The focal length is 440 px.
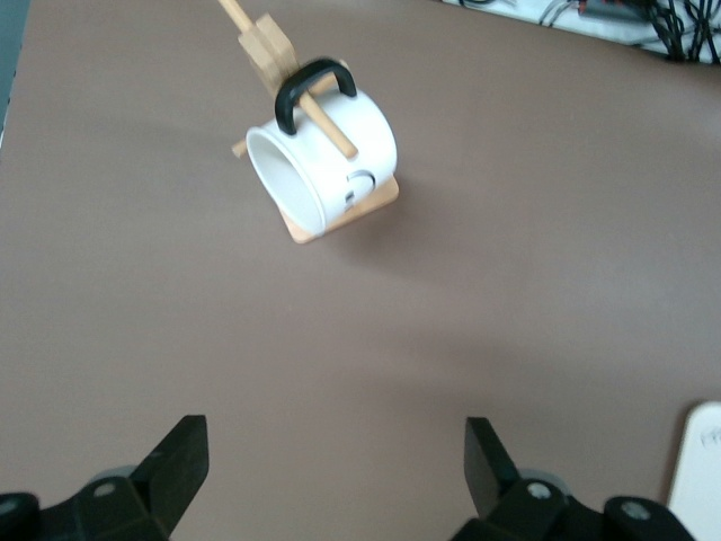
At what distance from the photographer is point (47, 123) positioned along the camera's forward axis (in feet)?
2.040

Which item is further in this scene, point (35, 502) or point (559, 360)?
point (559, 360)

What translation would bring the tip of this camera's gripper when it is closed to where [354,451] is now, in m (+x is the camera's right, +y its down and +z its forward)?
(-0.004, 0.185, 0.447)

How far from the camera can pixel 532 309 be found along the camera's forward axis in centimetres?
60.4

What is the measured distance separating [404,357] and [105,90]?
0.572 m

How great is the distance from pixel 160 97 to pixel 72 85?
0.425 ft

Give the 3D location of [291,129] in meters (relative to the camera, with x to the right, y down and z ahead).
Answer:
(-0.051, -0.103, 0.306)

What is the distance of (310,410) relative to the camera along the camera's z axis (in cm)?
61.3

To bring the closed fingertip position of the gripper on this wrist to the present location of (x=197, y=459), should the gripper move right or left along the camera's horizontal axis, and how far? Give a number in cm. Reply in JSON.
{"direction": "left", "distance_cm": 4.4}

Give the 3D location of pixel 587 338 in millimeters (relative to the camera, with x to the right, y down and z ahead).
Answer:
(310, 88, 602)

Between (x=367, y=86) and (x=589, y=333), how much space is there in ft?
1.514

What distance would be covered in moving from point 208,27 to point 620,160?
1.987ft

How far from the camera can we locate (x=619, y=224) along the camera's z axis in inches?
23.61

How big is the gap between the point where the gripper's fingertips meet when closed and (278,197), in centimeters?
26.0

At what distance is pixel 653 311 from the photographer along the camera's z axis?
59.9cm

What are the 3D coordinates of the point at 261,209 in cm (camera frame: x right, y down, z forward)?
(-14.4, -9.3, 61.5)

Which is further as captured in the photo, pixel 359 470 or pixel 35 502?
pixel 359 470

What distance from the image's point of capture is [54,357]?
622mm

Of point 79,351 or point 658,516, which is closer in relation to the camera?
point 658,516

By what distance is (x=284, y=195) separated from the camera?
1.234 ft

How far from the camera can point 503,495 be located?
0.364 ft

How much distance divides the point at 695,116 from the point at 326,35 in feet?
1.715

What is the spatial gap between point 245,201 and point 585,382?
538 millimetres

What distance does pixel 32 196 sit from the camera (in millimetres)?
623

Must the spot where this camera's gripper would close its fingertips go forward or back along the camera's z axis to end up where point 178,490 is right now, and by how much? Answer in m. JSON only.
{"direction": "back", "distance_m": 0.036}
